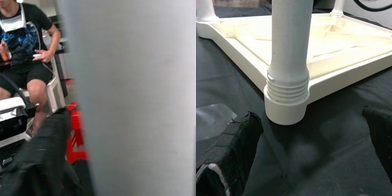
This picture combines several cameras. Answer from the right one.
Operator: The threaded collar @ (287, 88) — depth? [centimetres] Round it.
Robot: Somewhere near 16 centimetres.
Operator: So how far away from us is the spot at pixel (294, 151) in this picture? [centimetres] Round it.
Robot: 16 centimetres from the camera.
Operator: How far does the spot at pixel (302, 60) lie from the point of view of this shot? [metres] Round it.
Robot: Around 0.14 metres.
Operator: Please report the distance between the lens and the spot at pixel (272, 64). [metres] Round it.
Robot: Roughly 0.15 metres from the viewpoint.
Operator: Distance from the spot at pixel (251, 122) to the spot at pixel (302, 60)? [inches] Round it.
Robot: Looks like 3 inches.
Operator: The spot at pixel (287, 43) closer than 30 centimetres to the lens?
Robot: yep
